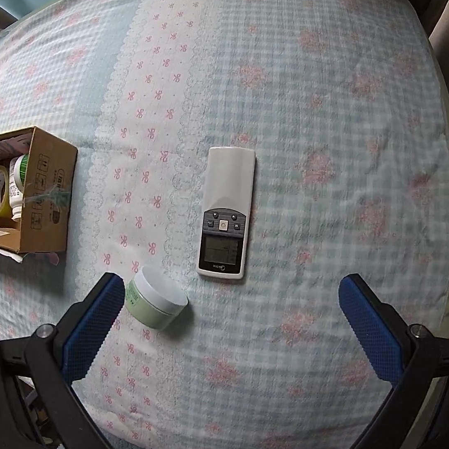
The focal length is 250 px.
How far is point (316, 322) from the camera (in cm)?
27.5
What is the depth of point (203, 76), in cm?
33.4
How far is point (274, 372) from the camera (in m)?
0.27
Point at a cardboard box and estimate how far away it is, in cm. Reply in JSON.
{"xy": [40, 230], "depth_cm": 27.4}
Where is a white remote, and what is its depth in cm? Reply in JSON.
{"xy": [231, 166], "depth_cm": 30.0}
